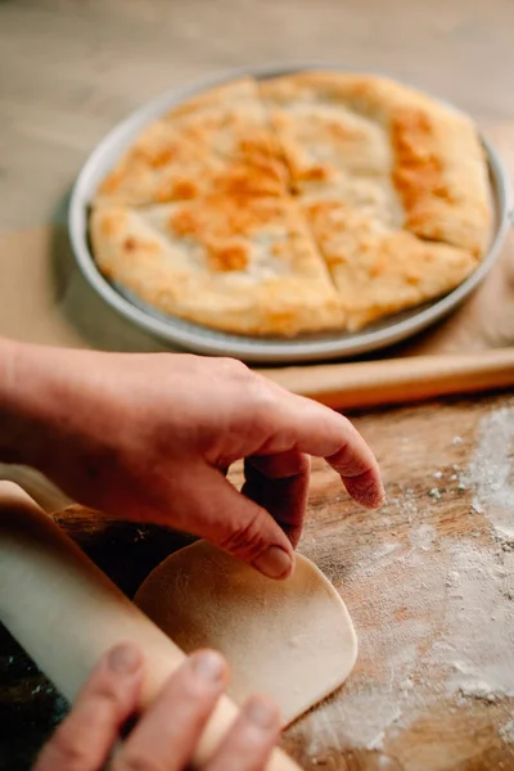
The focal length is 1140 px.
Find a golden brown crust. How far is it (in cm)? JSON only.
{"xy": [280, 172], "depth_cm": 77.7}
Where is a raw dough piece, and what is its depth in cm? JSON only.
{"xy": [256, 623], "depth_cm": 53.1}
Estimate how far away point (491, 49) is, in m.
0.940
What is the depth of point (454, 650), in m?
0.535
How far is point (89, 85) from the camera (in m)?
0.935
